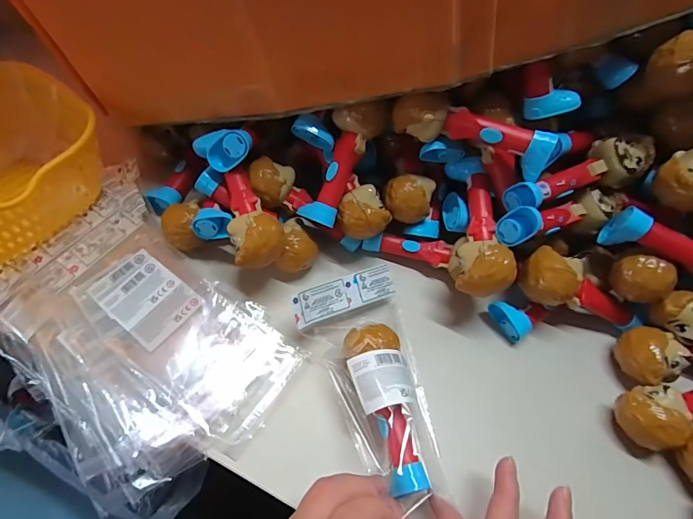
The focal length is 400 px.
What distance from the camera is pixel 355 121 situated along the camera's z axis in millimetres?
331

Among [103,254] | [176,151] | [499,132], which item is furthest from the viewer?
[176,151]

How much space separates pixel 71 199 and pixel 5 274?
8.6 cm

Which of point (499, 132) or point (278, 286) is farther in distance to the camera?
point (278, 286)

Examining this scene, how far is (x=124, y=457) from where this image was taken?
27.9 centimetres

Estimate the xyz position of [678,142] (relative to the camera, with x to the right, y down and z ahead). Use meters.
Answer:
(0.262, -0.093, 0.340)

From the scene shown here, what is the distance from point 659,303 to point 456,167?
199 millimetres

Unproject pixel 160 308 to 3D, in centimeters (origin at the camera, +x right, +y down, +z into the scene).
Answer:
(-16.1, 4.2, 33.7)

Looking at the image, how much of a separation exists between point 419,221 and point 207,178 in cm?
19.4

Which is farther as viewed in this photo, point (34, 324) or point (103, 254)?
point (103, 254)

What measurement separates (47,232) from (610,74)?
19.33 inches

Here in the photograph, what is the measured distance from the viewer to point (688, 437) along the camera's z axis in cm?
30.8

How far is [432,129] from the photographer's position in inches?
12.70

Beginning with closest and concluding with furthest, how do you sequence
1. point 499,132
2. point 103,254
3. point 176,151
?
point 499,132 < point 103,254 < point 176,151

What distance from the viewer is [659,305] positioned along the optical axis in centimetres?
34.8

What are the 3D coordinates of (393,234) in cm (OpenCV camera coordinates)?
(4.3, -2.3, 38.6)

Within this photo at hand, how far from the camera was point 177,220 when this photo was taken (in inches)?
13.69

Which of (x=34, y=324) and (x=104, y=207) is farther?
(x=104, y=207)

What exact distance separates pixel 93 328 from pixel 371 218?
0.822 ft

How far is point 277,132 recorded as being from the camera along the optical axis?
1.334ft

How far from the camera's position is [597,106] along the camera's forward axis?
36.0 cm

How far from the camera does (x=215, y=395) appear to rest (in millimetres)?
306

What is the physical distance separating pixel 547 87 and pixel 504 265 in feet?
0.45
